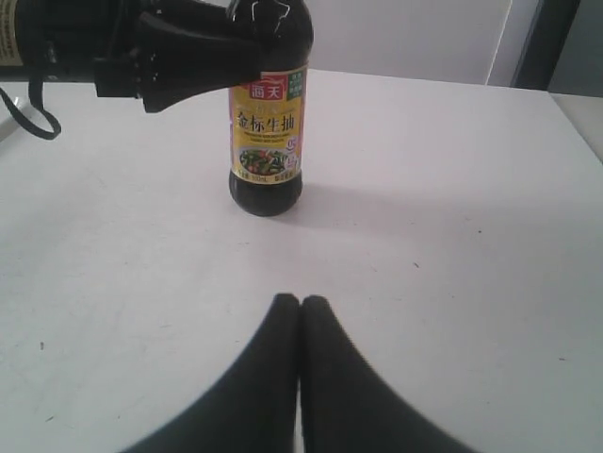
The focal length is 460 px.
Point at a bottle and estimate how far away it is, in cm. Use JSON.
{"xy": [267, 106], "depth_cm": 33.6}
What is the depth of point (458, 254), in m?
0.380
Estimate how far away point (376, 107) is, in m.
0.598
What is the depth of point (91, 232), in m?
0.380
